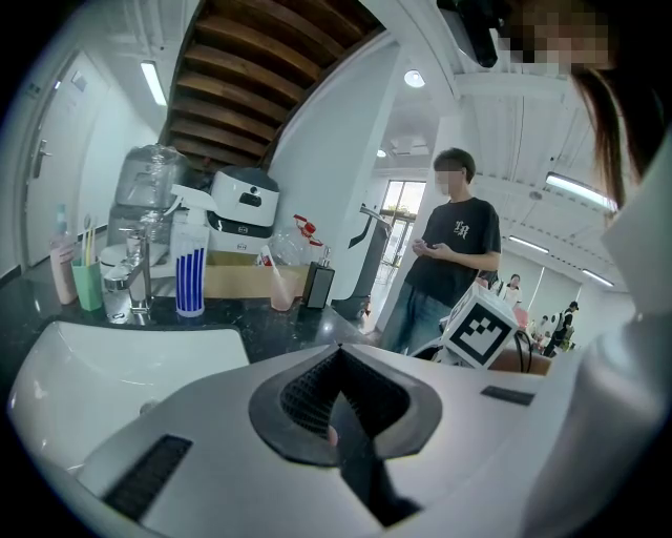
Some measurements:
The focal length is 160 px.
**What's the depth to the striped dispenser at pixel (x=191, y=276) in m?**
approx. 0.24 m

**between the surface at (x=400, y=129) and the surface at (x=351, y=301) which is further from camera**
the surface at (x=400, y=129)

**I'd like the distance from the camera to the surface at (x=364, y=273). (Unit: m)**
approx. 1.49 m

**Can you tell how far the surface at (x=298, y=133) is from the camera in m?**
approx. 1.42 m

